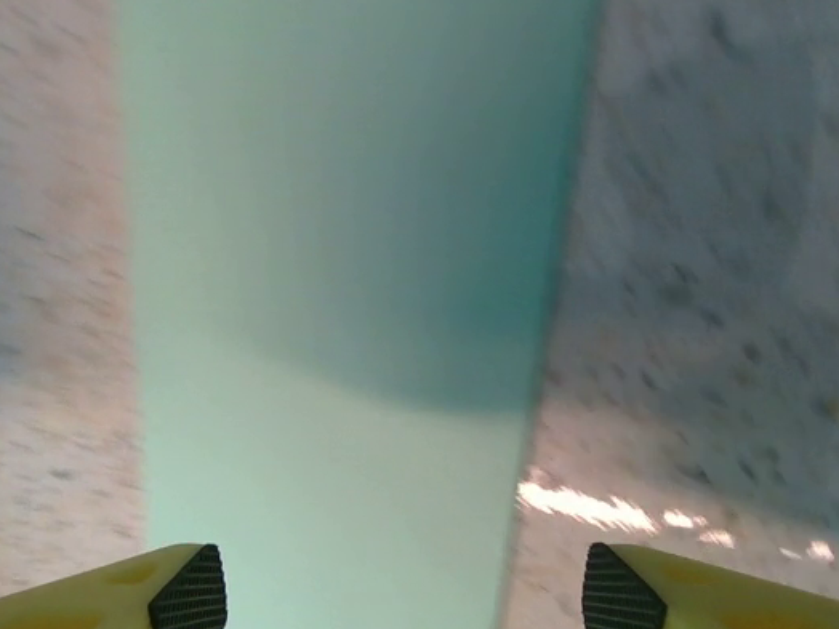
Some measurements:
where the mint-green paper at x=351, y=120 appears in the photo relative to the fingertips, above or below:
above
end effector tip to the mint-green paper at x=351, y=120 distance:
8 cm
